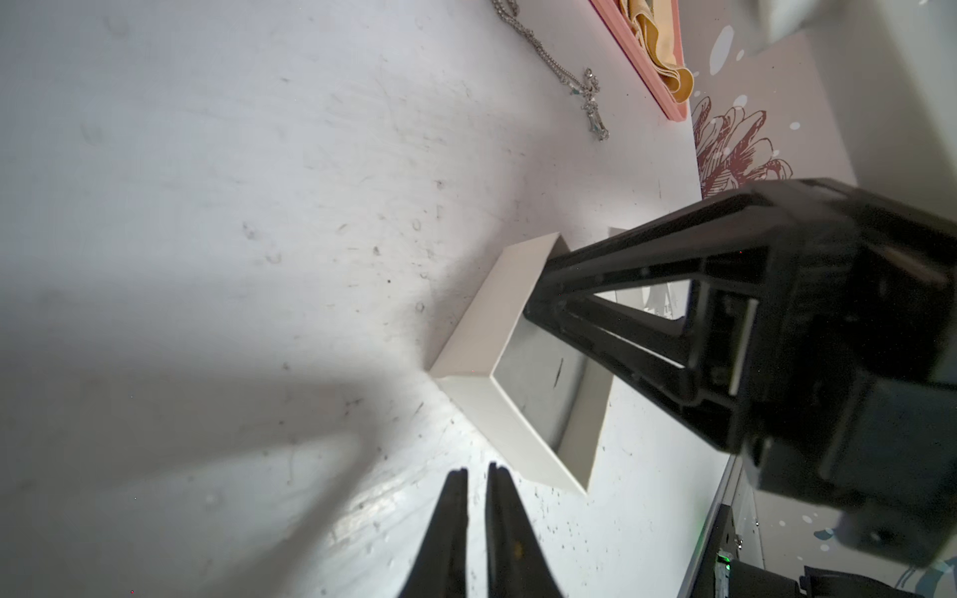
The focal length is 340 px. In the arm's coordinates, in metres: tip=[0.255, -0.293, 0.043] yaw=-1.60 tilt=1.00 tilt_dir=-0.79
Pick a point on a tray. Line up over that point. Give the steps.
Tray: at (639, 54)
Spot straight below the gripper: (413, 461)
Error right in the image ≈ 0.230 m
Error up in the image ≈ 0.296 m
Image right, in the arm's axes = (cos(yaw), sin(yaw)) = (cos(-1.60), sin(-1.60)) = (-0.029, -1.000)
Image up, in the arm's axes = (-sin(yaw), cos(yaw)) = (1.000, -0.029)
Move = error right × image right + error up × image up = 0.230 × (-0.029, -1.000) + 0.296 × (1.000, -0.029) = (0.289, -0.239) m
New position = tip + move = (0.255, -0.293) + (0.289, -0.239) = (0.544, -0.532) m
Length of the move = √(0.289² + (-0.239)²) = 0.375 m
Lined up to begin with (within 0.02 m)? 0.375 ≥ 0.02, so no
